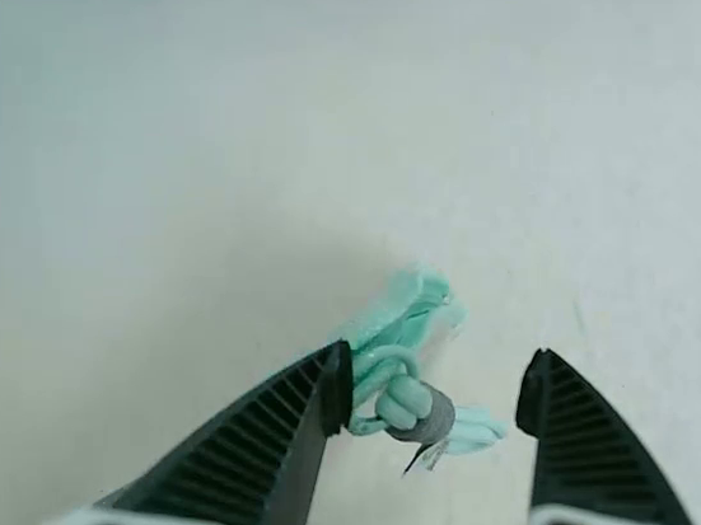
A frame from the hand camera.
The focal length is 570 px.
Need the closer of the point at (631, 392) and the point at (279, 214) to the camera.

the point at (631, 392)

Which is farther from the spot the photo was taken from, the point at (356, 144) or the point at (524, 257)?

the point at (356, 144)

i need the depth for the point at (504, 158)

approximately 359 mm

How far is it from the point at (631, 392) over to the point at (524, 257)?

approximately 93 mm

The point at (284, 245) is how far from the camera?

approximately 403 mm

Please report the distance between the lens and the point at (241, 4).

approximately 485 mm

